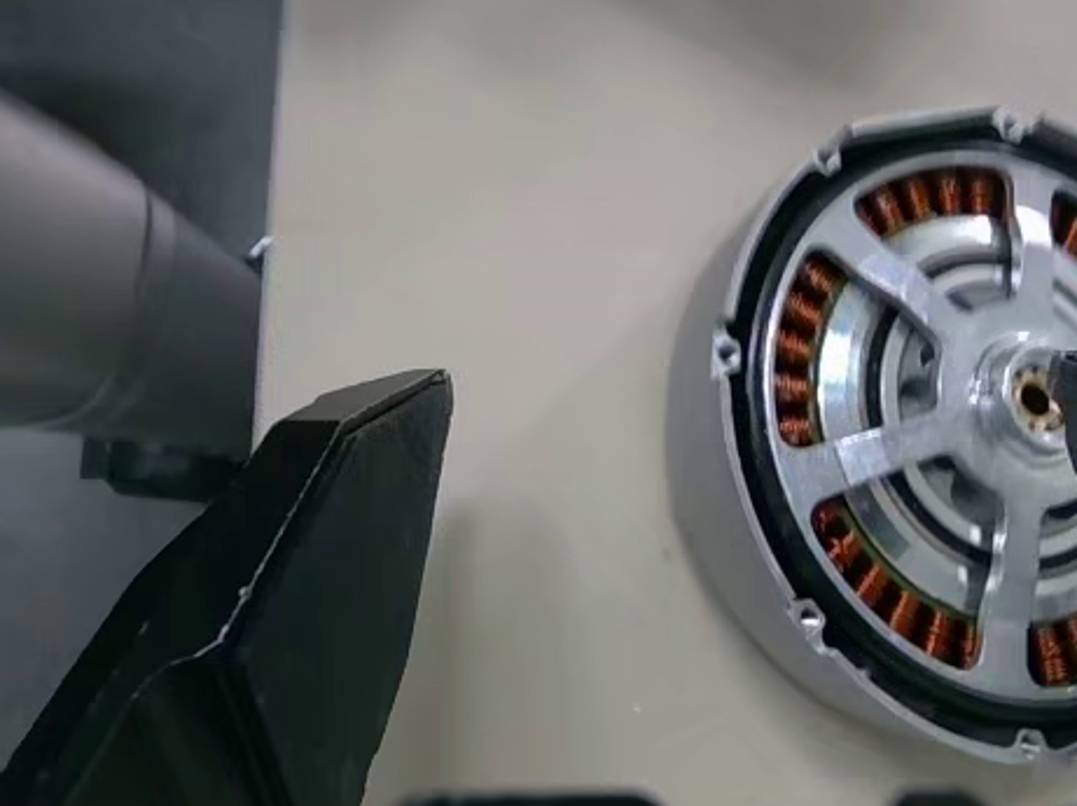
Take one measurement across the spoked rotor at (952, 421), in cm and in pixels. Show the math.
Real size ≈ 9.6 cm
Endpoints: (848, 711), (1059, 124)
Size in the image = √((1059 - 848)² + (711 - 124)²) = 624 px
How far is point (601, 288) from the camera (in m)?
0.152
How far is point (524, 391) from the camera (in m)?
0.143
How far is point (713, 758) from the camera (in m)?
0.131
